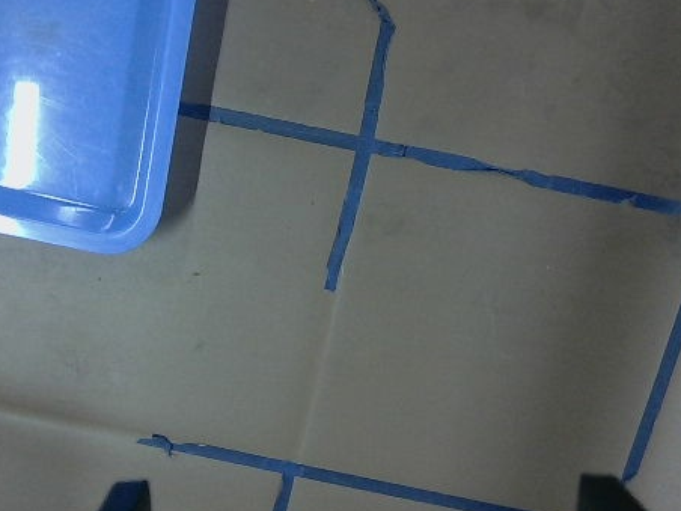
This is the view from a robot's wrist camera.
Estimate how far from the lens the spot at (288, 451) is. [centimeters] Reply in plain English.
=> From the viewpoint of this photo, the spot at (288, 451) is 50.8 cm away.
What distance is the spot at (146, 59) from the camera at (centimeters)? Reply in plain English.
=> The distance from the camera to the spot at (146, 59) is 44.4 cm.
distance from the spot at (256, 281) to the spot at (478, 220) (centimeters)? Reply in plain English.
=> A straight line from the spot at (256, 281) to the spot at (478, 220) would be 15.4 cm long.
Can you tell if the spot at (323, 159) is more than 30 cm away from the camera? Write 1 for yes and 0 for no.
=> 1
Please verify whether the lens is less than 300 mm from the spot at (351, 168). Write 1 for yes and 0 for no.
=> 0
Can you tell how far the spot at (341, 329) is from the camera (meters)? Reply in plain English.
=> The spot at (341, 329) sits 0.487 m from the camera.
